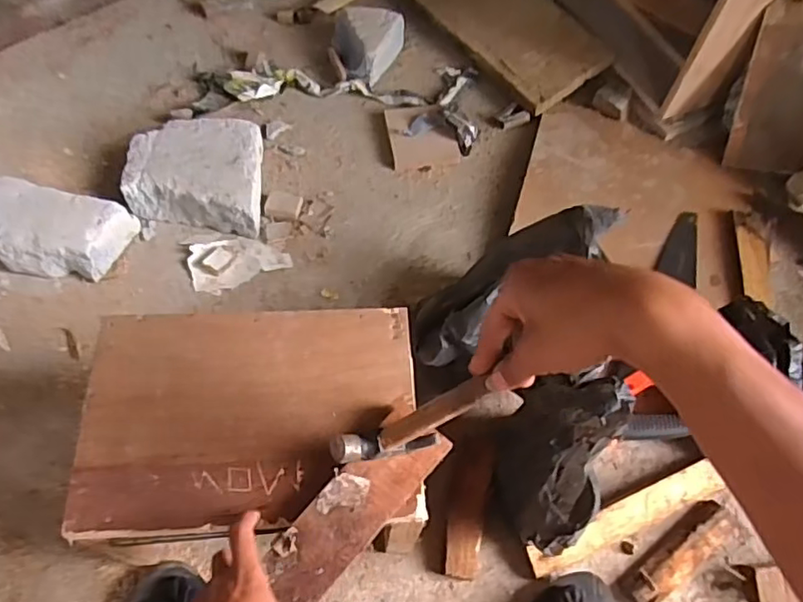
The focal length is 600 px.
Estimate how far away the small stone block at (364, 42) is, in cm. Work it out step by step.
Edges: (368, 6), (368, 88)
Real span: about 15.0 cm
Span in pixels = 88 - 6 = 82 px
Distance from the camera = focal length * real span / span in pixels = 600 * 15.0 / 82 = 109.8 cm
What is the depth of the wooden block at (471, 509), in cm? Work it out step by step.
Edges: (476, 437), (456, 580)
Real span: about 18.2 cm
Span in pixels = sqrt((476 - 456)^2 + (580 - 437)^2) = 144 px
Distance from the camera = focal length * real span / span in pixels = 600 * 18.2 / 144 = 75.8 cm
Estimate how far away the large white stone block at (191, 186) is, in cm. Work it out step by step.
Edges: (120, 178), (261, 178)
Real span: about 22.2 cm
Span in pixels = 261 - 120 = 141 px
Distance from the camera = focal length * real span / span in pixels = 600 * 22.2 / 141 = 94.5 cm
